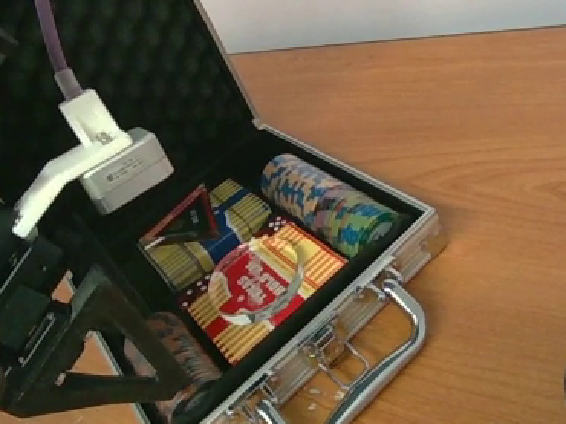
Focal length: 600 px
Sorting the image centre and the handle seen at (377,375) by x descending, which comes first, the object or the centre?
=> the object
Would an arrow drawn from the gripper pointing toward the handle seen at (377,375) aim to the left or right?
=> right
